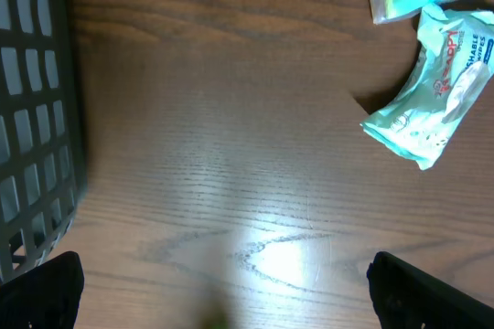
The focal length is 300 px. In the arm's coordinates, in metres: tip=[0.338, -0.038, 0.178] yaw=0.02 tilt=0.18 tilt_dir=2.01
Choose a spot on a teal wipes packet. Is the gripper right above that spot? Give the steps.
Teal wipes packet: pixel (465, 37)
Where the gripper would land: (236, 142)
Gap right in the picture ≈ 0.153 m
Gap up in the picture ≈ 0.086 m
Picture right, in the arm's axes = (cos(yaw), sin(yaw)) = (cos(0.02), sin(0.02)) = (1.000, 0.020)
Picture up, in the arm's axes = (-sin(yaw), cos(yaw)) = (-0.020, 1.000)
Move = gap right × picture right + gap up × picture up = 0.153 × (1.000, 0.020) + 0.086 × (-0.020, 1.000) = (0.151, 0.089) m
Target = tip + move = (0.338, -0.038) + (0.151, 0.089) = (0.489, 0.051) m
Distance to move = √(0.151² + 0.089²) = 0.175 m
Lined up (within 0.02 m)? 0.175 ≥ 0.02, so no
